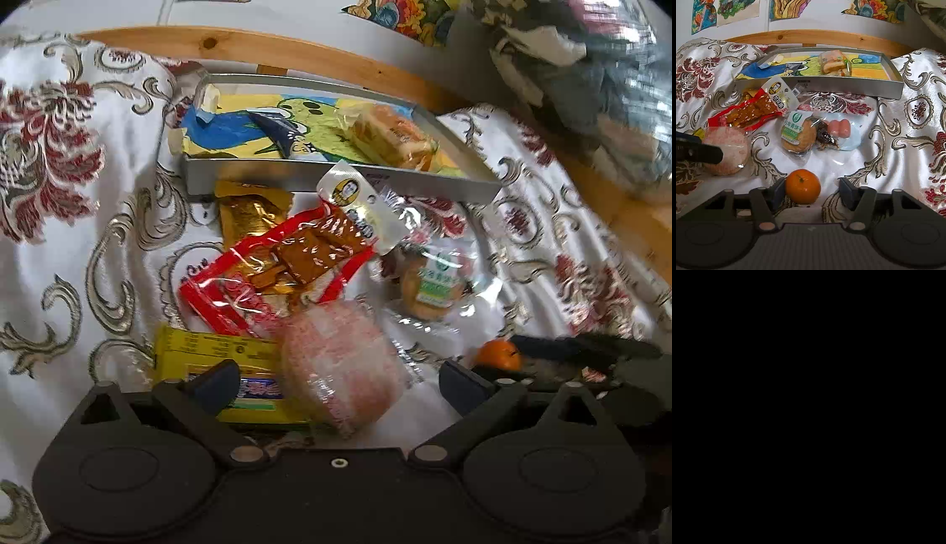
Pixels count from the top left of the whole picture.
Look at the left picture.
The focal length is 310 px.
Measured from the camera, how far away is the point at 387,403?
0.165 m

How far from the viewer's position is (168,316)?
0.160 m

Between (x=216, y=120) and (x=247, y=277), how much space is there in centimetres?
24.0

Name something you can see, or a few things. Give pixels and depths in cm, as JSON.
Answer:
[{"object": "pink wrapped cake", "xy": [341, 368], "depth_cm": 15.6}]

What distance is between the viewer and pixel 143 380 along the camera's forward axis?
136 mm

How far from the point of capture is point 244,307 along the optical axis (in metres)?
0.184

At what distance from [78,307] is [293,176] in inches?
7.39

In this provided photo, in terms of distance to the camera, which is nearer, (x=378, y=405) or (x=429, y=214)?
(x=378, y=405)

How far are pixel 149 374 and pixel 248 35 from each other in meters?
0.463

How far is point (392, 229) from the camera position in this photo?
0.248m

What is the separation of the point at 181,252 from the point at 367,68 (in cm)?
44.2

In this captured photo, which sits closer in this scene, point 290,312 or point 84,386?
point 84,386

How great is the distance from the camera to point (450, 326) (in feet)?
0.790

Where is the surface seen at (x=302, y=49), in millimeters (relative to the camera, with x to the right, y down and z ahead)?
(-57, -369, 374)

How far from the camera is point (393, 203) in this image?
10.05 inches

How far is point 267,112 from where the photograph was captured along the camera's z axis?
13.73 inches

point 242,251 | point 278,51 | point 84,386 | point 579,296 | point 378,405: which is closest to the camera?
point 84,386

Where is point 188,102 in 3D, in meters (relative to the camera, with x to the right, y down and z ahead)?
(-0.190, -0.237, 0.313)
